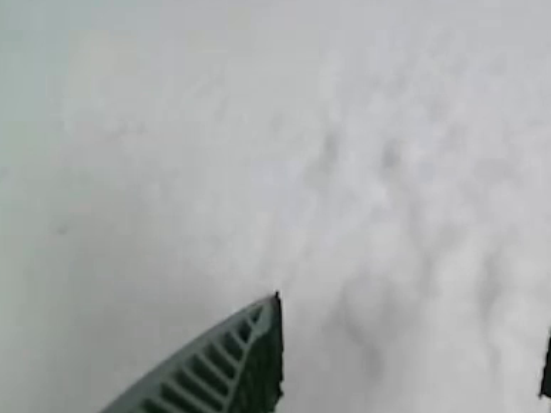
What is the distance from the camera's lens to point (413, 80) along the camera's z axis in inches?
7.40

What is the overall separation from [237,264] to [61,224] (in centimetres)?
5.4

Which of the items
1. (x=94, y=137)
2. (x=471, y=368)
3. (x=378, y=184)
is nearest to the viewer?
(x=471, y=368)

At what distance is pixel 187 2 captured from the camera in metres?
0.215

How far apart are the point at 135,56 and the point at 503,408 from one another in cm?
14.9

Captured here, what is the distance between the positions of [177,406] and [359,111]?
0.115 m

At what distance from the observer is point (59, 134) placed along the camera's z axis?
203mm

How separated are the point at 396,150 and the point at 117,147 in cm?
8.3

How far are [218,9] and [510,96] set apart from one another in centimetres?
9.7

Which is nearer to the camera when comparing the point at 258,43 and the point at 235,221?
the point at 235,221

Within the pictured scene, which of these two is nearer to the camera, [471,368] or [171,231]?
[471,368]

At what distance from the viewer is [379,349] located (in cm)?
15.8

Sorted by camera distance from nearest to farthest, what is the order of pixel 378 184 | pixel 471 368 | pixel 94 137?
pixel 471 368 < pixel 378 184 < pixel 94 137

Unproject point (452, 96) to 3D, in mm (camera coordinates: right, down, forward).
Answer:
(51, -32, 183)

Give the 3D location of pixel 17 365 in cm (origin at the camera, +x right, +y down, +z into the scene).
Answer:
(-6.7, 4.1, 17.4)

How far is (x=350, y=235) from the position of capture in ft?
0.562

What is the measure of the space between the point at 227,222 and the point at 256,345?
2.83 inches

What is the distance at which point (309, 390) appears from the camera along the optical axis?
0.516ft

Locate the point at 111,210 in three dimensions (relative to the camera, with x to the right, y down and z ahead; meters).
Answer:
(-0.047, 0.001, 0.188)

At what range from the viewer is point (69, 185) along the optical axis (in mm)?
194

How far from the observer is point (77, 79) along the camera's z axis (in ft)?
0.690

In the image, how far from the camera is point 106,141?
198 millimetres
